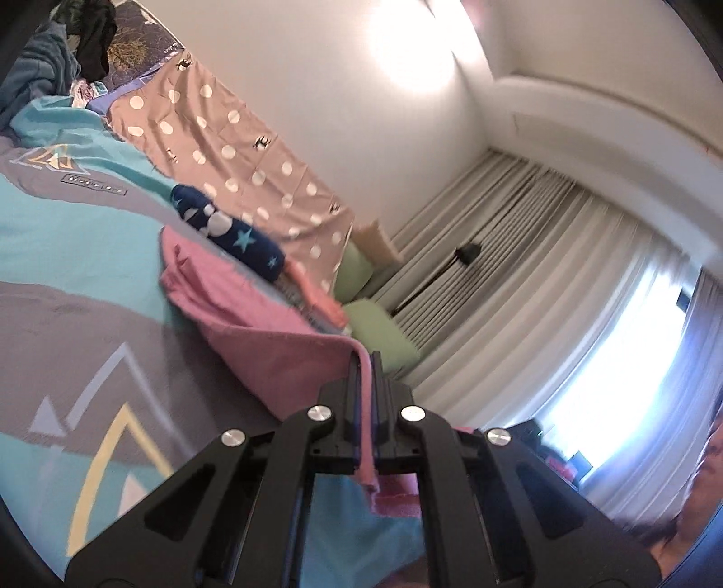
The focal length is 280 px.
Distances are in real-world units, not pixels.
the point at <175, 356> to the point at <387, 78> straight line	183.0 cm
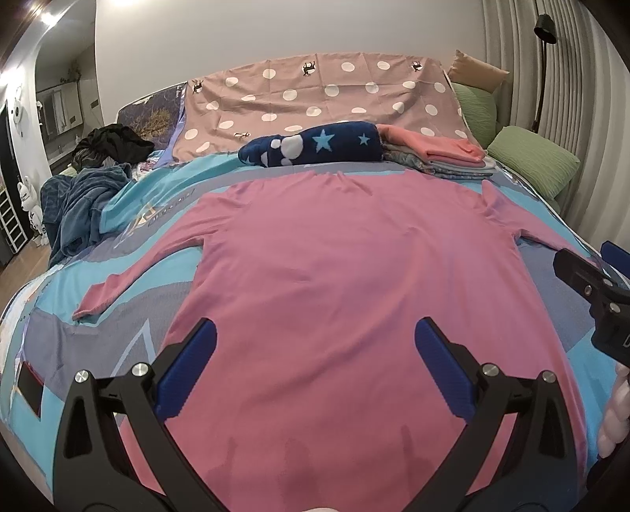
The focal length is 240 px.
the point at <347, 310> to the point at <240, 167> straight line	58.7 cm
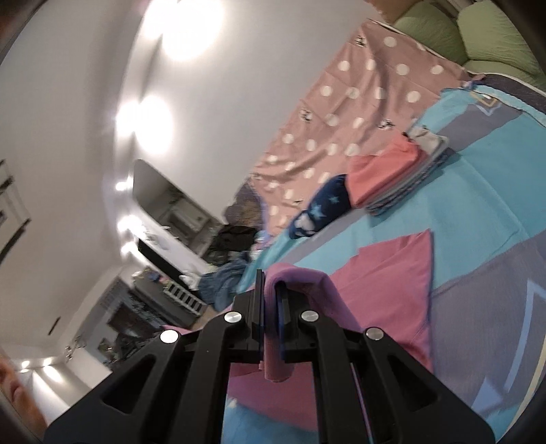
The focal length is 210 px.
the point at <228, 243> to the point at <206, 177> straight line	76.8 cm
